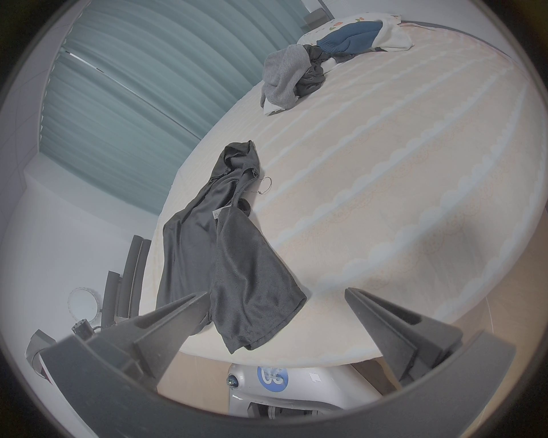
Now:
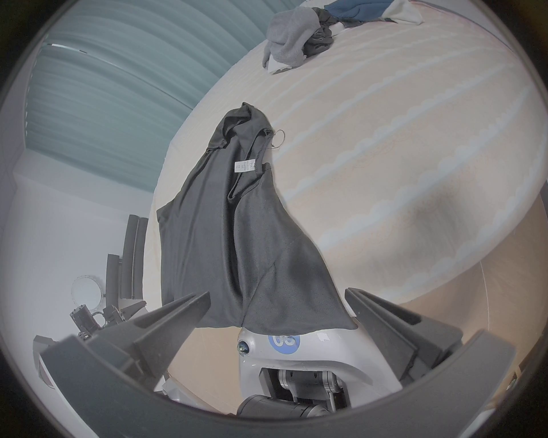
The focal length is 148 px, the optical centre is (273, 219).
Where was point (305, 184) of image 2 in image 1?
[284, 236]
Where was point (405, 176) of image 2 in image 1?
[381, 231]
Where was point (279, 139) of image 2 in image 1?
[266, 186]
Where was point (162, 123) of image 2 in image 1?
[171, 150]
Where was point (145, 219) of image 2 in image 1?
[149, 241]
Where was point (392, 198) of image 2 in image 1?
[366, 256]
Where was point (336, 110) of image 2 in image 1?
[319, 158]
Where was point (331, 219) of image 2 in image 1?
[305, 274]
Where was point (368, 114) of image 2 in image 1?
[349, 162]
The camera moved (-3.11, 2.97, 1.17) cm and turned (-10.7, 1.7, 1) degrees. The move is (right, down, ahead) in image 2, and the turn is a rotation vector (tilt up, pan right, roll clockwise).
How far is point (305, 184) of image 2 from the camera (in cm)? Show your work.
Same point in image 1: (284, 236)
Lens distortion: small
Corrected for the turn = (284, 236) rotated by (10.7, -1.7, -1) degrees = (280, 208)
Parallax in x = 280 - 305 = -25 px
Pixels from centre = 280 - 273 = 7 px
Depth = (focal length × move right - pixels from centre × move ahead) / parallax = (148 × (-3.11) - 7 × 1.17) / (-25) = (-460.28 - 8.19) / (-25) = -468.47 / (-25) = 18.7 cm
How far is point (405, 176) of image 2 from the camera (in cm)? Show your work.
Same point in image 1: (381, 231)
Lens distortion: too large to triangulate
Depth by eye ≈ 11.3 cm
